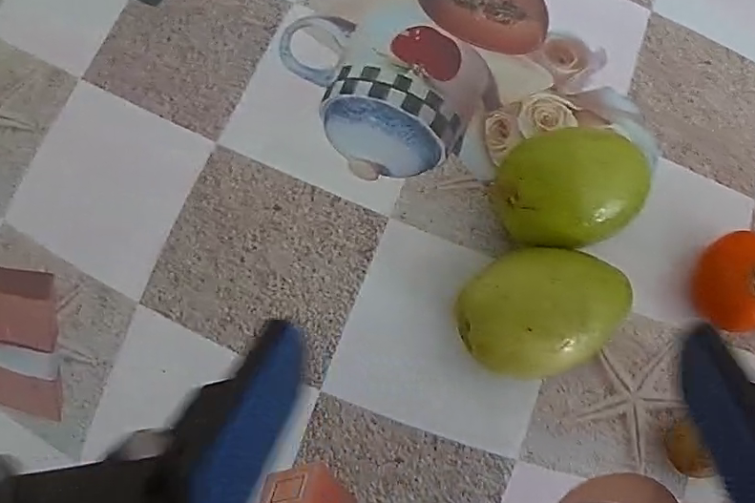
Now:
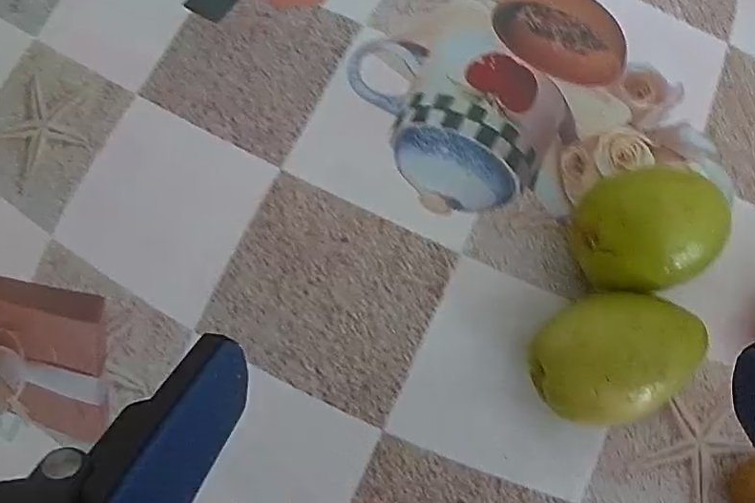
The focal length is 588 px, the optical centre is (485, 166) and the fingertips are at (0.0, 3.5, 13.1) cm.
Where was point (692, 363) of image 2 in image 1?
[617, 315]
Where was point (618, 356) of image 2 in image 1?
[540, 307]
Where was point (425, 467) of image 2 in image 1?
[362, 425]
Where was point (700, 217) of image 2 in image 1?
[621, 175]
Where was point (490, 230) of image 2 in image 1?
[416, 194]
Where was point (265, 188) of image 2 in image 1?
[202, 162]
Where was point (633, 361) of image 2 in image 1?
[556, 312]
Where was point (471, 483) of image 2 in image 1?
[408, 440]
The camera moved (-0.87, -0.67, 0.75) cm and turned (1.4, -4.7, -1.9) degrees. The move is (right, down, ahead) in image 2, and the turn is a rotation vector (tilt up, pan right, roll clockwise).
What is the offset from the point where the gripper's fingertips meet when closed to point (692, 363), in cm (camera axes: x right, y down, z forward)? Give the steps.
Match in image 1: (617, 315)
Lens distortion: too large to triangulate
Estimated depth ≈ 14.9 cm
Right of the camera ≈ 5.7 cm
Down from the camera ≈ 5.4 cm
Offset = (right, down, depth) − fingertips = (5.7, 5.4, 14.9) − (0.0, 3.5, 13.1) = (5.7, 1.9, 1.8) cm
Is that point where the fingertips would close? no
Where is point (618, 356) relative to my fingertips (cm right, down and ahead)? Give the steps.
Match in image 1: (540, 307)
Lens distortion: too large to triangulate
Estimated depth ≈ 14.3 cm
Right of the camera ≈ 3.4 cm
Down from the camera ≈ 4.9 cm
Offset = (right, down, depth) − fingertips = (3.4, 4.9, 14.3) − (0.0, 3.5, 13.1) = (3.4, 1.4, 1.2) cm
Is that point where the fingertips would close? maybe
